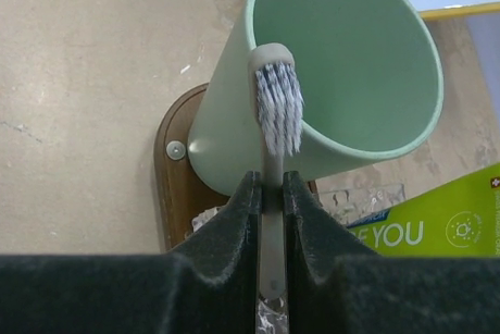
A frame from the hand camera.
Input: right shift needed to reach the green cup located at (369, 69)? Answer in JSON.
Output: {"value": true}
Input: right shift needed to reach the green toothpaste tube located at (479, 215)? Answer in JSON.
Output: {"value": true}
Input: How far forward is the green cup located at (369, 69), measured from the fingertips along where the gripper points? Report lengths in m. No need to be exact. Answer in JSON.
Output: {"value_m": 0.07}
